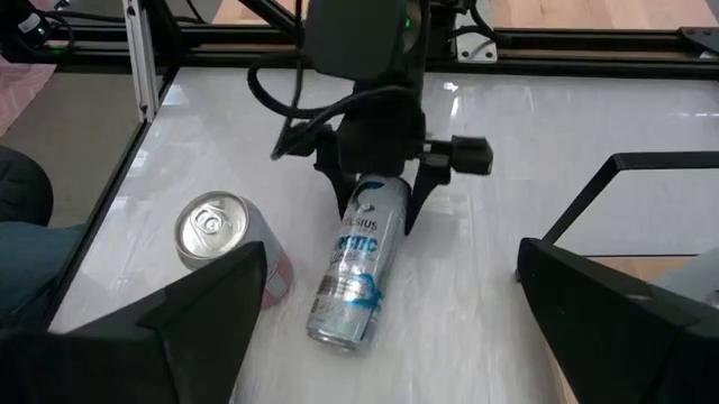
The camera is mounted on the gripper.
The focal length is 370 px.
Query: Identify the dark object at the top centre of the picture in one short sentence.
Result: It is a black robot arm with a gripper and looping cables.
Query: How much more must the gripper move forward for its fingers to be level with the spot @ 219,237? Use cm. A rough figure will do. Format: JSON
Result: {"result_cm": 13}
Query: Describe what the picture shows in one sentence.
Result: A black robot gripper holds a silver and blue drink can over a glossy white table, with another can standing to its left.
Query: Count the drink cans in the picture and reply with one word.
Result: Two
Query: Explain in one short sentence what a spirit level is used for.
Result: A spirit level is used to check whether a surface is perfectly horizontal or vertical.
